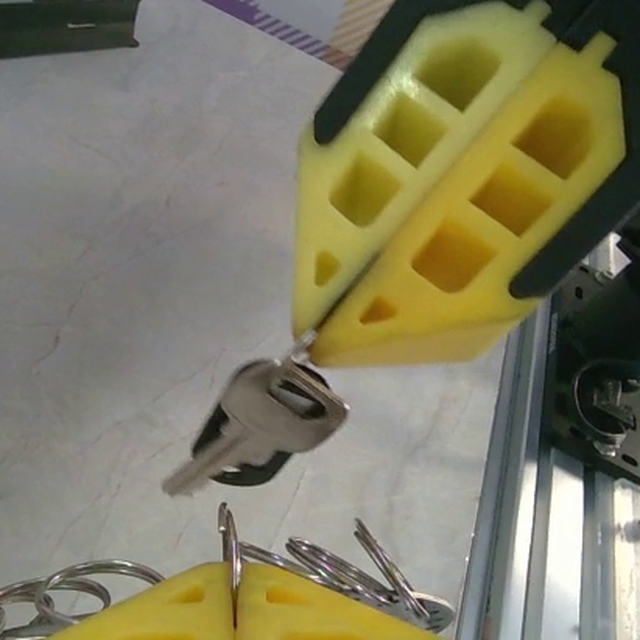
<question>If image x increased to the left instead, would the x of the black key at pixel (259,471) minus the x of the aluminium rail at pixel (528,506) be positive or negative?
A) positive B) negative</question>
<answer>A</answer>
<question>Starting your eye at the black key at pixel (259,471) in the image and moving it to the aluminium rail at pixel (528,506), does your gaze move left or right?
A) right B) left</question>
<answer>A</answer>
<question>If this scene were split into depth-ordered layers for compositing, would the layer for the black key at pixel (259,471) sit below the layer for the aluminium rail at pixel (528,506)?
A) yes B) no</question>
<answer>B</answer>
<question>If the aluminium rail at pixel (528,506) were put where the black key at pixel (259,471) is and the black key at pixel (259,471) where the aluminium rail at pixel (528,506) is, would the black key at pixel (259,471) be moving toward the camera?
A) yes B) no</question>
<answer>B</answer>
